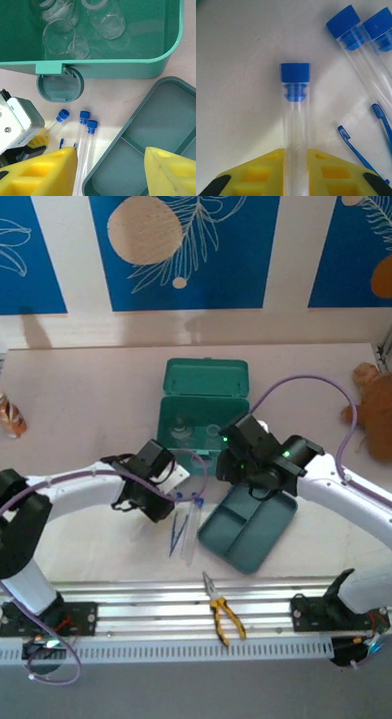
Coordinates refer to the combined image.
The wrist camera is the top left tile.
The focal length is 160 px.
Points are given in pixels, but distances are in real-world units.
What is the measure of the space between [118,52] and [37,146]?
183 millimetres

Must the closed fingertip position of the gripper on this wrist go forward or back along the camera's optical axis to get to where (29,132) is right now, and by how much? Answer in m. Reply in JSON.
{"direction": "forward", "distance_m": 0.079}

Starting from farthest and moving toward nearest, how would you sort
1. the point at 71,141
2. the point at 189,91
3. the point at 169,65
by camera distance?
the point at 71,141 > the point at 169,65 > the point at 189,91

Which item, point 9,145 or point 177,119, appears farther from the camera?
point 177,119

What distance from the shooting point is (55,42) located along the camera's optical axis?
285mm

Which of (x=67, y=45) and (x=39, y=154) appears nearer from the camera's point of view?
(x=39, y=154)

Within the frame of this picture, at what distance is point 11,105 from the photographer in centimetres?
16.3

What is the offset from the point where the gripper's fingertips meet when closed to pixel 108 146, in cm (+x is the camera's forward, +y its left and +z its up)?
(13.3, -0.8, -3.5)

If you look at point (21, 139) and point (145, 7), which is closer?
point (21, 139)

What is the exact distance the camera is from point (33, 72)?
0.684ft

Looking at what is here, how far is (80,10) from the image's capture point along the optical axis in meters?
0.269

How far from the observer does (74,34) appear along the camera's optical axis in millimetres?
275

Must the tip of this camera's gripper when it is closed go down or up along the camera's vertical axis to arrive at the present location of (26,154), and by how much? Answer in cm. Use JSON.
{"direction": "down", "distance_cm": 3.8}

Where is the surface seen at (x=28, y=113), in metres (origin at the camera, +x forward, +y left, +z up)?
(0.166, 0.070, -0.015)

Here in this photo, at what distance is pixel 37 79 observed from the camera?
165 mm

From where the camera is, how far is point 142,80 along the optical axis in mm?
236

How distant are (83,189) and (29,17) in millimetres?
281

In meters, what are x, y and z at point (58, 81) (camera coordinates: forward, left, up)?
(0.166, 0.040, 0.016)

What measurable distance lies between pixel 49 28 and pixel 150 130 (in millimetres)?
221

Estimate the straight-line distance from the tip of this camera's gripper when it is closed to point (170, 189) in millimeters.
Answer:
43

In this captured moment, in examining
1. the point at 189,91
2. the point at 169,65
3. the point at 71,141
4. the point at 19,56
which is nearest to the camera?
the point at 189,91

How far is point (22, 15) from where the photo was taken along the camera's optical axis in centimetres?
25.3

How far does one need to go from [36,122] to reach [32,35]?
17.3cm

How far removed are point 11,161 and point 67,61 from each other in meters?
0.137

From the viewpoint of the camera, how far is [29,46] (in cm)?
26.8

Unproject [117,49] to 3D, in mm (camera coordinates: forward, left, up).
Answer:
(250, -31, 76)

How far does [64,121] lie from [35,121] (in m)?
0.111
